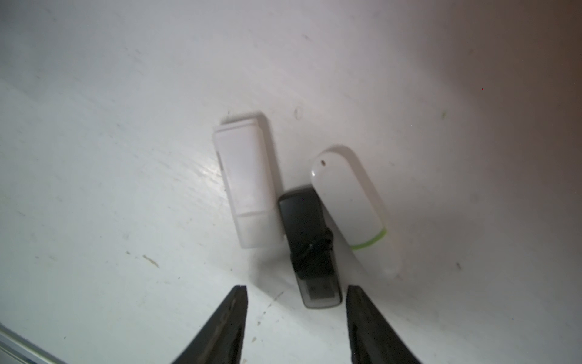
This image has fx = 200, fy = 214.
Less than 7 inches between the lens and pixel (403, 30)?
Yes
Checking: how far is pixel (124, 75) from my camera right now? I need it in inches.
Estimated at 3.2 inches.
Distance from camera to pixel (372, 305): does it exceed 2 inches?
Yes
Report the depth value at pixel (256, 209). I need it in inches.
Roughly 3.4 inches.
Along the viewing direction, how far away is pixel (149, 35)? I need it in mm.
77 millimetres, roughly.
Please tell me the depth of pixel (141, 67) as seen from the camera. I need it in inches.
3.2 inches, roughly.
